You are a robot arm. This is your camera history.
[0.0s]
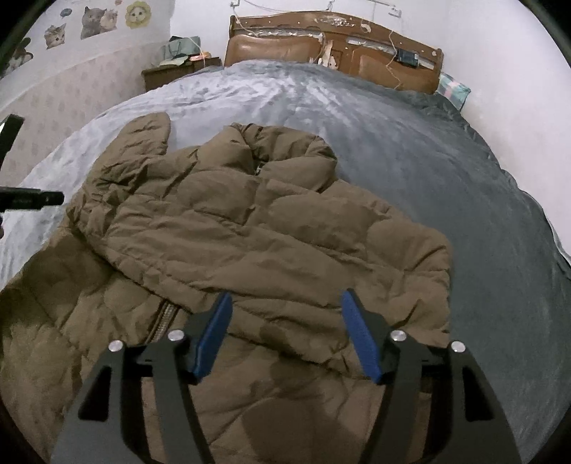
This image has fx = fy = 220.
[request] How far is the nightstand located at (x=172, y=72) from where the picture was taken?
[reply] Roughly 48.5 in from the viewpoint.
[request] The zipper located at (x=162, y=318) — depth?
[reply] It's roughly 5.6 in from the lens.
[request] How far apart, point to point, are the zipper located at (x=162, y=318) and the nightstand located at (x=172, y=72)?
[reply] roughly 78.1 in
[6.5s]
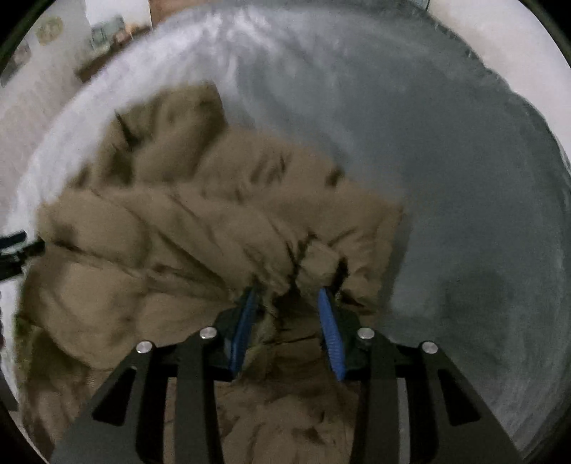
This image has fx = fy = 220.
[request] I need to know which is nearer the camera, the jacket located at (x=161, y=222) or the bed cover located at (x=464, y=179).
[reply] It looks like the jacket is nearer.
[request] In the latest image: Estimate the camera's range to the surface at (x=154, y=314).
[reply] Looks like 4.5 in.
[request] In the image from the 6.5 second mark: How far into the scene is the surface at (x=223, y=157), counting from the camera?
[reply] That's 7.1 in.
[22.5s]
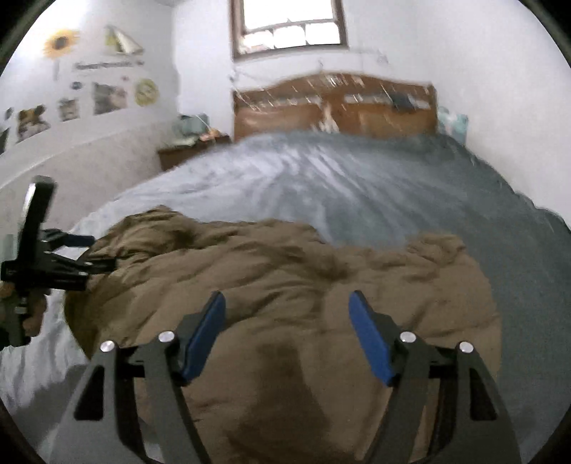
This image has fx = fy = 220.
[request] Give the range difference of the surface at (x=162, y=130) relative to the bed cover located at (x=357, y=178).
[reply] Roughly 40.1 in.
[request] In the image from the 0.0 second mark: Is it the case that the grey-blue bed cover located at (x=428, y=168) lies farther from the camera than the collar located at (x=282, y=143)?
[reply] Yes
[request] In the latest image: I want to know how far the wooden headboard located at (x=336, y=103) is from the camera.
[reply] The wooden headboard located at (x=336, y=103) sits about 59.7 in away.
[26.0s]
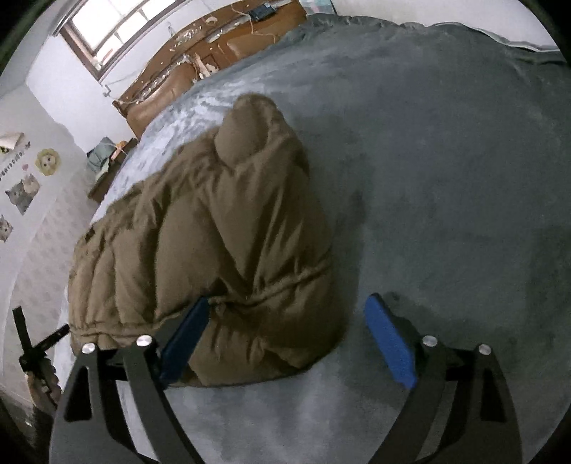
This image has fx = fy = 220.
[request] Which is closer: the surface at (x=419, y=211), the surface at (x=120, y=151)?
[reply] It looks like the surface at (x=419, y=211) is nearer.
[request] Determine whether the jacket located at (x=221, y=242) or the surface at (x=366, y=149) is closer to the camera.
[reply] The jacket located at (x=221, y=242) is closest.
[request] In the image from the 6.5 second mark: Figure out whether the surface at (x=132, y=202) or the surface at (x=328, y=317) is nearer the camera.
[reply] Going with the surface at (x=328, y=317).
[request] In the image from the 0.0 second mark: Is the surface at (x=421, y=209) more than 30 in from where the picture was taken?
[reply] No
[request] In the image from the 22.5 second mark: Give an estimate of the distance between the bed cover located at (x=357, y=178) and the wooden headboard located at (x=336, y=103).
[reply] Somewhere around 47.0 in.
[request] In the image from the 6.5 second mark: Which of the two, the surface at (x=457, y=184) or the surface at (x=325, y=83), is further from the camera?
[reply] The surface at (x=325, y=83), it's more distant.
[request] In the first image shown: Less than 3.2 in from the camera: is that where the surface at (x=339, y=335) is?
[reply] No
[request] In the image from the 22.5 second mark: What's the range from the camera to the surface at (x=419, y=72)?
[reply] Roughly 47.1 in from the viewpoint.
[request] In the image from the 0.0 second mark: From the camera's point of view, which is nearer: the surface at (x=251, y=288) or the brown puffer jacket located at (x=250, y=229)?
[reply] The surface at (x=251, y=288), I think.
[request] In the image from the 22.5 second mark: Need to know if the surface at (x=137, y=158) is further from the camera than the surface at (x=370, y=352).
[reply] Yes
